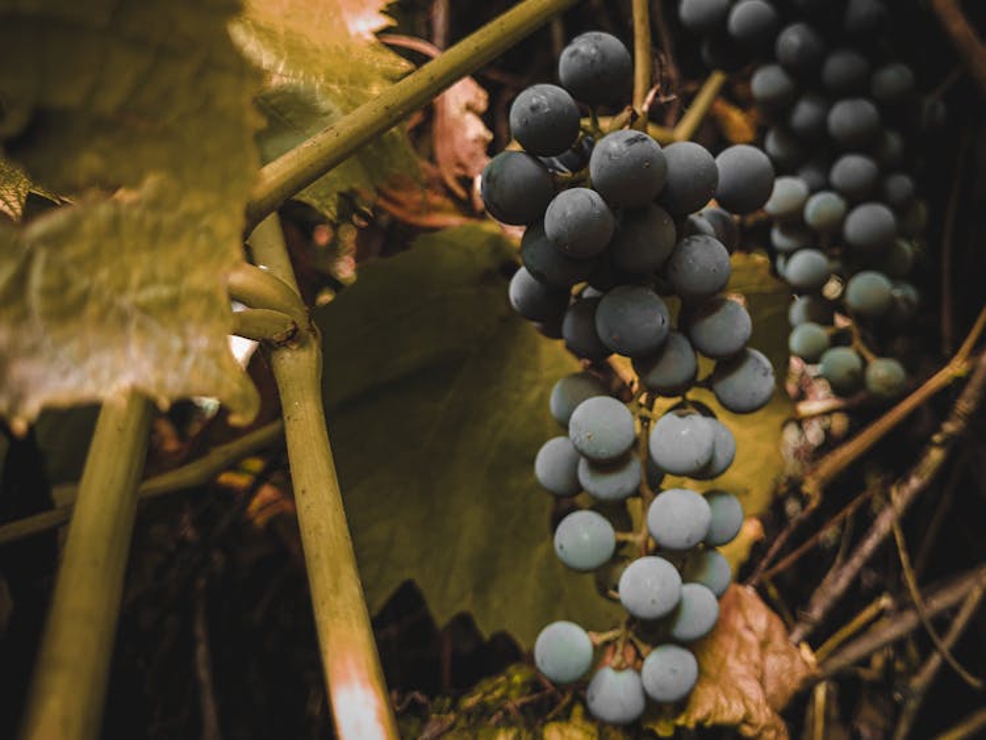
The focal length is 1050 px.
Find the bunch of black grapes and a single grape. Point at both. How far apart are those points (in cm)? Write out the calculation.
Bunch of black grapes: at (623, 306), depth: about 22.5 cm
Single grape: at (627, 168), depth: about 21.1 cm
Offset across the image: about 2.7 cm
Depth offset = 22.5 - 21.1 = 1.4 cm
Total distance = sqrt(offset across the image^2 + depth offset^2) = sqrt(2.7^2 + 1.4^2) = 3.0 cm
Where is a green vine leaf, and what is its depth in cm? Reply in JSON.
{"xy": [450, 435], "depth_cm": 30.0}
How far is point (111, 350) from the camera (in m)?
0.155
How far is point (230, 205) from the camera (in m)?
0.164
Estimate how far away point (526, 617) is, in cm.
29.0
